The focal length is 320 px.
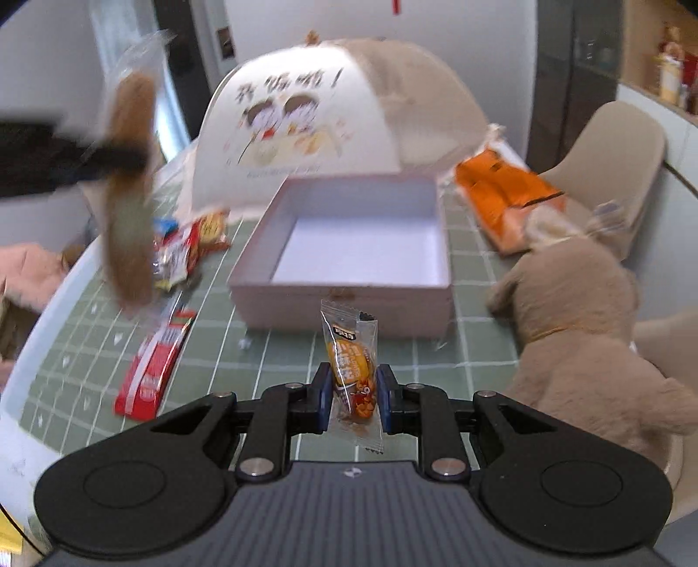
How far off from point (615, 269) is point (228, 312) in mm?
386

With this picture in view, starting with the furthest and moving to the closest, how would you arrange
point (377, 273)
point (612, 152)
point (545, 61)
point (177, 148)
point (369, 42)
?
point (177, 148), point (545, 61), point (612, 152), point (369, 42), point (377, 273)

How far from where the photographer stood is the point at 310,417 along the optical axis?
8.5 centimetres

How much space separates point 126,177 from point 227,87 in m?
0.44

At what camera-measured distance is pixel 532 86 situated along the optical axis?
4.911 ft

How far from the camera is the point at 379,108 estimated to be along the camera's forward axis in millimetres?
418

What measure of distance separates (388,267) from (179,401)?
268 mm

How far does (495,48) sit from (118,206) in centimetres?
212.0

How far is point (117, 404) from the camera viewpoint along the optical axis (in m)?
0.27

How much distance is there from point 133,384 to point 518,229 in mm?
457

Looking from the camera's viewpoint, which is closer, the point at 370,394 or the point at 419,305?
the point at 370,394

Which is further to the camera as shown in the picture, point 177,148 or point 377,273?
point 177,148

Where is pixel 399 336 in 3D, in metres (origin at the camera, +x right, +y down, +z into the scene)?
(0.044, 0.040, 0.299)

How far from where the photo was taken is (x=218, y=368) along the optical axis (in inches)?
11.76

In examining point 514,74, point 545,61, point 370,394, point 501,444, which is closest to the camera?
point 501,444

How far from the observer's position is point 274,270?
1.258ft

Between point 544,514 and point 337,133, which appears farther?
point 337,133

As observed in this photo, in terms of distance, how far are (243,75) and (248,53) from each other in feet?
5.25

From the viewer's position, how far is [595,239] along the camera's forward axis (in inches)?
8.91

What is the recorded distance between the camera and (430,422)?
2.88 inches

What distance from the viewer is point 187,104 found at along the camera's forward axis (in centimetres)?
279.1

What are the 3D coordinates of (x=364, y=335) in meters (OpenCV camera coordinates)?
(0.005, 0.017, 0.132)

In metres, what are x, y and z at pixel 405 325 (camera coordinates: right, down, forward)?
(0.047, 0.029, 0.287)
